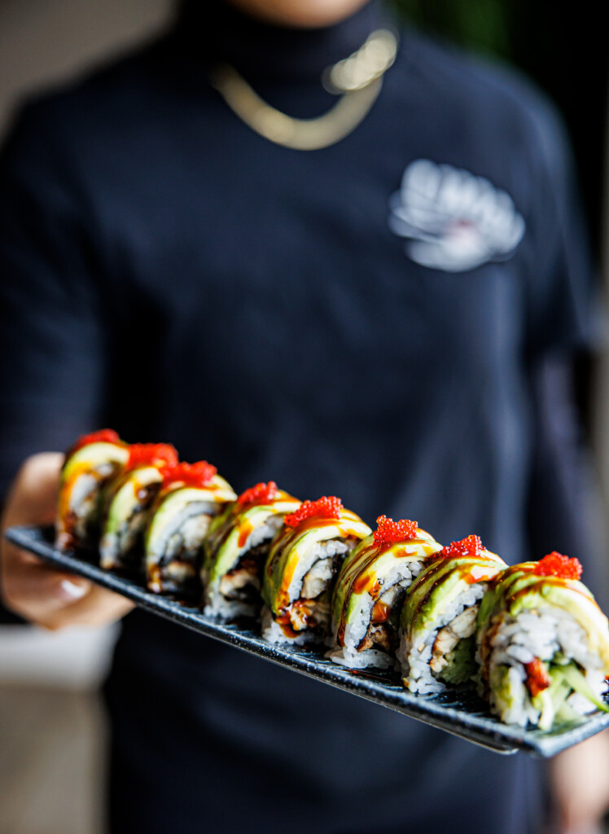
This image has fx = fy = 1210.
At what distance from the camera does the sliced sushi roll @ [445, 616] appear? Approximately 41 centimeters.
Is it the case that the spot at pixel [227, 425] is closer to the camera than the sushi roll @ [376, 592]? True or false? false
Tell me if the spot at pixel [197, 669] is nearer to the camera than 100 centimeters. True or false? true
The spot at pixel [247, 677] is less than 30 centimeters from camera, true? True or false? false
